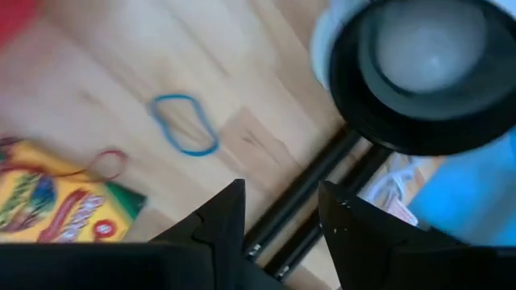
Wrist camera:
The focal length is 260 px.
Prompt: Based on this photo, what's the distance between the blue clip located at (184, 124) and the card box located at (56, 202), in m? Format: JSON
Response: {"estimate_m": 0.118}

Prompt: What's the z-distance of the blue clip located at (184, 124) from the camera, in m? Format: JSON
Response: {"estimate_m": 0.242}

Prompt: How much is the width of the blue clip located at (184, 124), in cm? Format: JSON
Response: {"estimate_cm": 4.2}

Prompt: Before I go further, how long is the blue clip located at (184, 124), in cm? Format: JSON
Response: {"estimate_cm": 6.6}

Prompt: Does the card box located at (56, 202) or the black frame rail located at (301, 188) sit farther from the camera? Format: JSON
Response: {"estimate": "black frame rail"}

